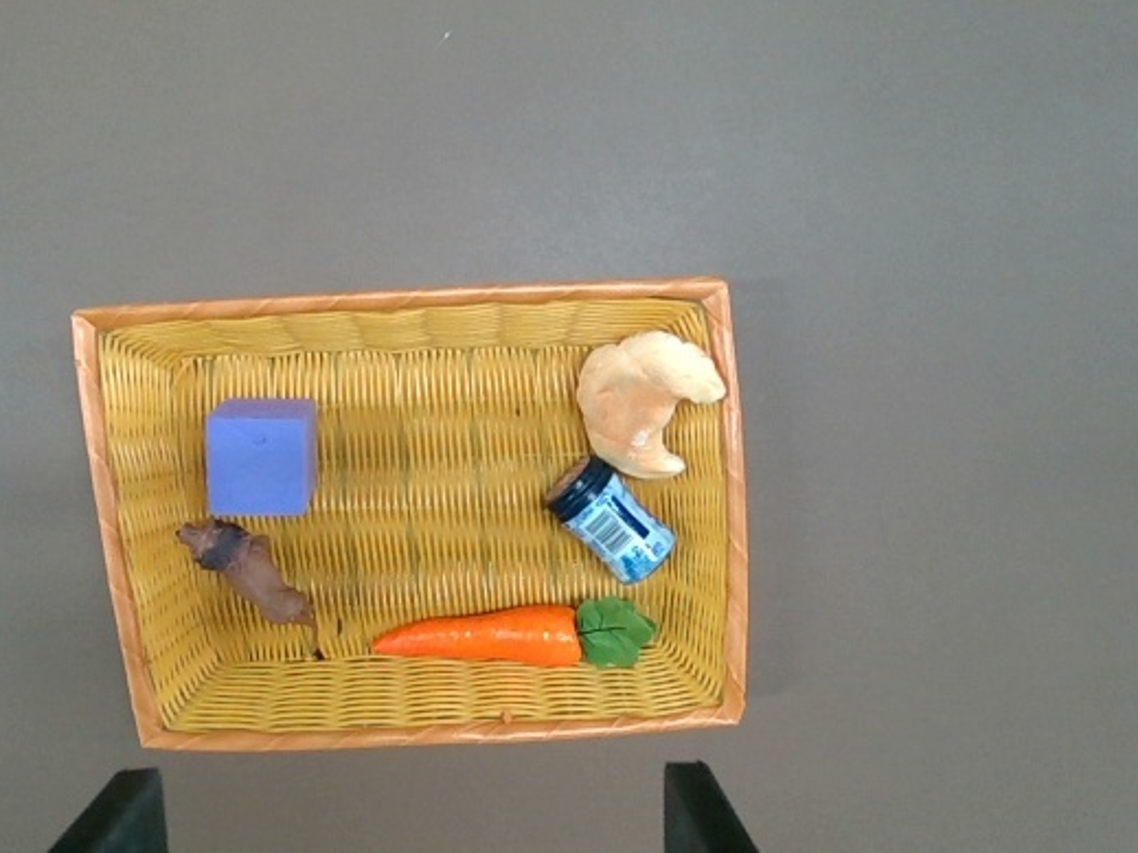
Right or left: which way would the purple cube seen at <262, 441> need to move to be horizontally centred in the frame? Right.
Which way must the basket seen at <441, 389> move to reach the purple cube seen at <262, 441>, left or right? Left.
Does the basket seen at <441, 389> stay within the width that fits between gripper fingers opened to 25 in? Yes.
